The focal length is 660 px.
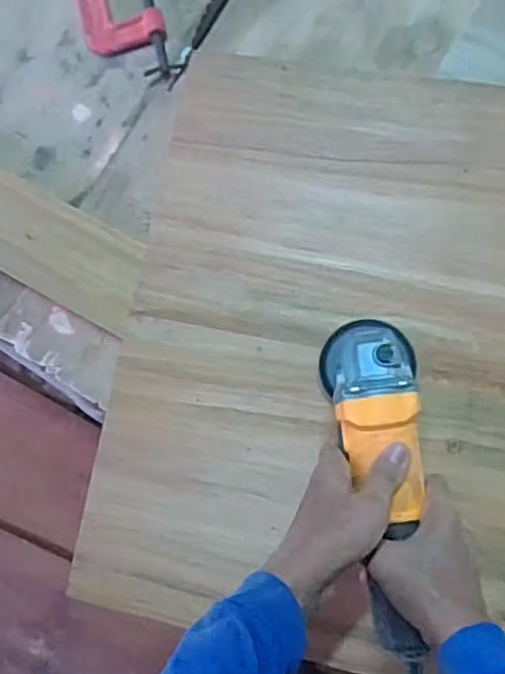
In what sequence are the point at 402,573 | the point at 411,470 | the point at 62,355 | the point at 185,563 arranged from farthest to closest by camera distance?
the point at 62,355, the point at 185,563, the point at 411,470, the point at 402,573

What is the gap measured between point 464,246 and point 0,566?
1232mm

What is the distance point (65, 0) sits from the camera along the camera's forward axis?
796 mm

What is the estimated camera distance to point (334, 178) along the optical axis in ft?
2.183

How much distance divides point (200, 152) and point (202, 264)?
0.118 m

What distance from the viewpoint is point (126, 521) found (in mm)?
631

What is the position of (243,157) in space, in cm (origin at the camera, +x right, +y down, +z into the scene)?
(-0.9, -17.9, 68.2)

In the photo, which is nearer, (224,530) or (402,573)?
(402,573)

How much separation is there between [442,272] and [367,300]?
7.5 cm

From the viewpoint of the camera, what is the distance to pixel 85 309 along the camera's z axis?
0.711 m

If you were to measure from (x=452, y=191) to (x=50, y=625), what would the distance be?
1229 mm

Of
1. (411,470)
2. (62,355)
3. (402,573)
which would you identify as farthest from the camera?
(62,355)

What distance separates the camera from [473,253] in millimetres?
643

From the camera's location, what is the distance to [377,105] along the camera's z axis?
0.678 meters

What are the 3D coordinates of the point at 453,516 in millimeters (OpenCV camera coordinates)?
(154, 138, 500)

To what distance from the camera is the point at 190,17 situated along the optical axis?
77.6 centimetres

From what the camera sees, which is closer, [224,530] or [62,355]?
[224,530]

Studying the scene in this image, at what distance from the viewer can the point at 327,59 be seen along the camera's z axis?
0.747 meters

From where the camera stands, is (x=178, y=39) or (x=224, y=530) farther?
(x=178, y=39)

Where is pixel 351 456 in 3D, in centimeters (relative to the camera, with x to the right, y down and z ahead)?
(8.2, 9.9, 54.3)

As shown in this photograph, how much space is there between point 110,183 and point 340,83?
0.868 feet

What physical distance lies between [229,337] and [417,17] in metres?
0.399

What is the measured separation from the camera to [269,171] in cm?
67.4
